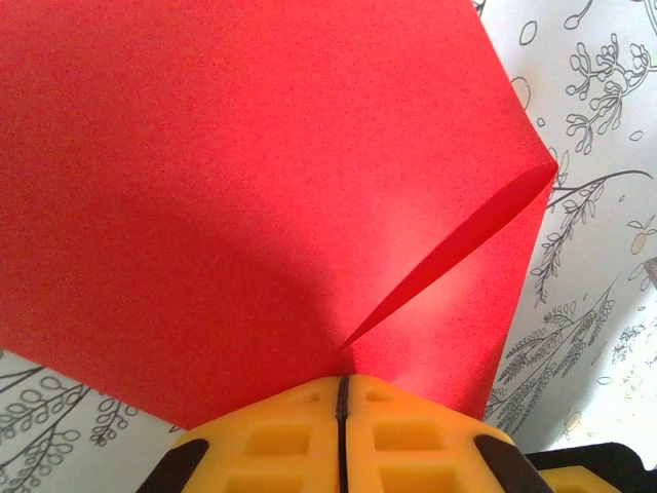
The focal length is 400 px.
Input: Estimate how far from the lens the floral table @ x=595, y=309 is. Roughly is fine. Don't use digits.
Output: one hundred forty-two millimetres
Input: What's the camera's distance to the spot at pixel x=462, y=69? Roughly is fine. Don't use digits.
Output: eighty-four millimetres
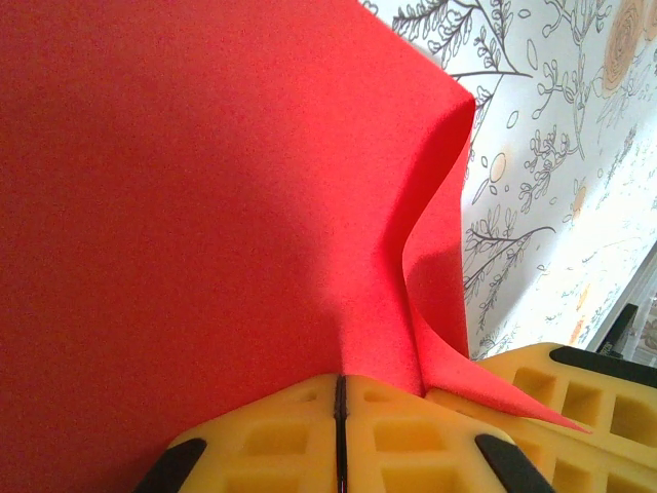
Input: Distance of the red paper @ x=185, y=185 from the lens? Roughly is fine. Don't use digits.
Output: fifty-four millimetres
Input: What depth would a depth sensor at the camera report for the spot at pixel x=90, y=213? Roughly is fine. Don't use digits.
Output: forty-seven millimetres
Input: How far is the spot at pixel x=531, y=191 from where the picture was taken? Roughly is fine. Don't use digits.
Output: one hundred forty millimetres
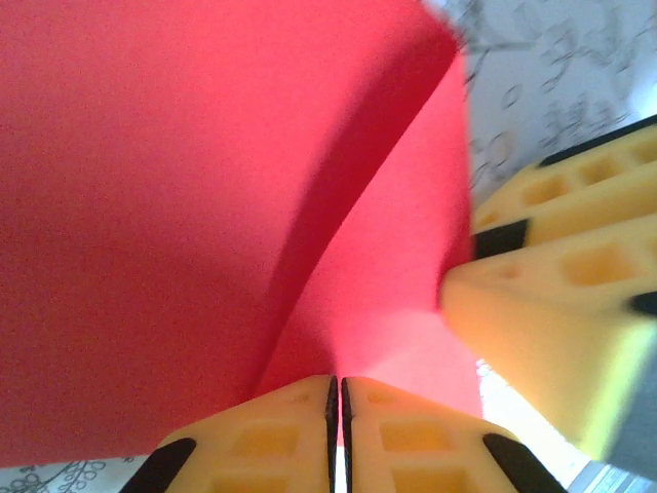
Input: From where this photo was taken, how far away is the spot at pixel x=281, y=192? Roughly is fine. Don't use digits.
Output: seventy-seven millimetres
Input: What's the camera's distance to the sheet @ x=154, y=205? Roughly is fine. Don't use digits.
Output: sixty-six millimetres
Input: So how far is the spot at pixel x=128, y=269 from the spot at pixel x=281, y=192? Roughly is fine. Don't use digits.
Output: thirty millimetres
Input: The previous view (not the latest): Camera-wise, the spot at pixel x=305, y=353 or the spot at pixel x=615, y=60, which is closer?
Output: the spot at pixel x=305, y=353
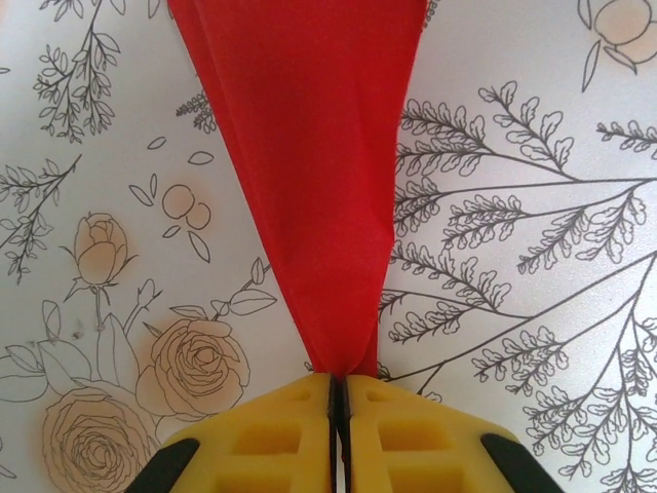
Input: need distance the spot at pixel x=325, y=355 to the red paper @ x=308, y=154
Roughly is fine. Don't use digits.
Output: forty-six millimetres
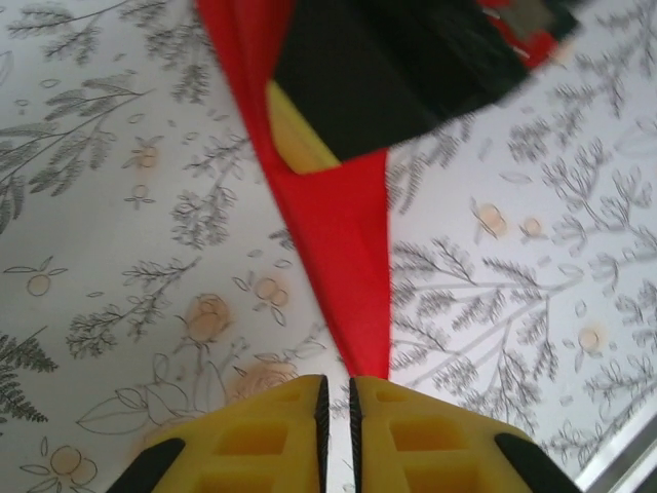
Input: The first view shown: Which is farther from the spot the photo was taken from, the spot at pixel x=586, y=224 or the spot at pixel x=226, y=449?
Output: the spot at pixel x=586, y=224
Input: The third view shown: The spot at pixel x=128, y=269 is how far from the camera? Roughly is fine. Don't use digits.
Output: sixty-seven millimetres
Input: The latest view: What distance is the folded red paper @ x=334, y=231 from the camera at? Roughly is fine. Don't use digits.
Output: one hundred sixty-three millimetres
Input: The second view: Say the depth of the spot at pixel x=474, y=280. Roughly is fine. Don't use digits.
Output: one hundred thirty-one millimetres
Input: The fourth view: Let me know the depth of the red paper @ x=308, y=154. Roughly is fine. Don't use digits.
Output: eighty-eight millimetres
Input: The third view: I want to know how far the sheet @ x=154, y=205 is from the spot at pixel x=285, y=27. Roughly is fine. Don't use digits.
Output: thirty-eight millimetres
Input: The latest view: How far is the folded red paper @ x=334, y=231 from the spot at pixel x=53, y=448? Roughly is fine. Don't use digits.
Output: one hundred thirty-four millimetres
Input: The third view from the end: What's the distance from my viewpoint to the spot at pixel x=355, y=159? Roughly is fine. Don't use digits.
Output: eighty-four millimetres
